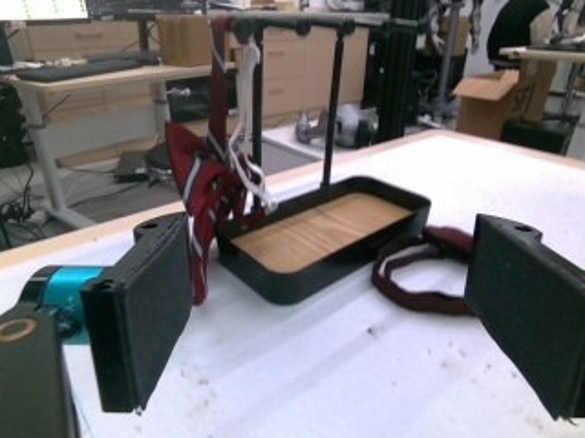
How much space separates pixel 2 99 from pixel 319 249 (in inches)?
99.61

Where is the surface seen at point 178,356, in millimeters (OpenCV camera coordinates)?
(-71, 86, 245)

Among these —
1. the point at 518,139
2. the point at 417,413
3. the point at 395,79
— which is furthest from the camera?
the point at 518,139

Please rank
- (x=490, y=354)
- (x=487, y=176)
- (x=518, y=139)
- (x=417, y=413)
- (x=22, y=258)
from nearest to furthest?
(x=417, y=413)
(x=490, y=354)
(x=22, y=258)
(x=487, y=176)
(x=518, y=139)

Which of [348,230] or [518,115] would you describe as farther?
[518,115]

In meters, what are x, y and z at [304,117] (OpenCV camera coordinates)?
(0.085, -0.723, 2.818)

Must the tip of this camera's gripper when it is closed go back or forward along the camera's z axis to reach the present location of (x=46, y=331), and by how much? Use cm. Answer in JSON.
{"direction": "back", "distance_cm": 5.4}

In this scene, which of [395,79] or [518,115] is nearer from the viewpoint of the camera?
[395,79]

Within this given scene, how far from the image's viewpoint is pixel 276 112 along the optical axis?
303.3 cm

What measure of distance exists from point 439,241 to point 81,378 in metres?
0.287

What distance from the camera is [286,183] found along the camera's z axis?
19.58 inches

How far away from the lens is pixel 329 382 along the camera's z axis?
0.231 m

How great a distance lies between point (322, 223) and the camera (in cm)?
38.5

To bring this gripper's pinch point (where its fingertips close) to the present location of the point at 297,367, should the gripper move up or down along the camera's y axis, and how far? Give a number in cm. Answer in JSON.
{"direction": "down", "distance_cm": 8.4}

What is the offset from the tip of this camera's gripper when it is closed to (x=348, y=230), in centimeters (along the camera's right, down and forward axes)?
(4.3, 0.5, 26.1)

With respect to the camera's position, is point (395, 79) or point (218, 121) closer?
point (218, 121)

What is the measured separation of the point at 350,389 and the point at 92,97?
2475 millimetres

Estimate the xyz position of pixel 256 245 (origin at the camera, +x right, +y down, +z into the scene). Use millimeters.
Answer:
(-31, 23, 344)

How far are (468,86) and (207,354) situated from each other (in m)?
2.298

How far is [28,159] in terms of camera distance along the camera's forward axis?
7.723 feet

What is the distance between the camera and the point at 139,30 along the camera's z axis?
6.064 ft

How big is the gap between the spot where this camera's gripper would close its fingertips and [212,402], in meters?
0.150

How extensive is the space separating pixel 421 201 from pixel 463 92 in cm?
203.0

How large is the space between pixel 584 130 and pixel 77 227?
2238 millimetres

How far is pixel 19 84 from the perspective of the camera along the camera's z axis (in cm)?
119.7

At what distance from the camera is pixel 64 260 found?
1.113ft

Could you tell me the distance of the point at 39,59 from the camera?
198.3 cm
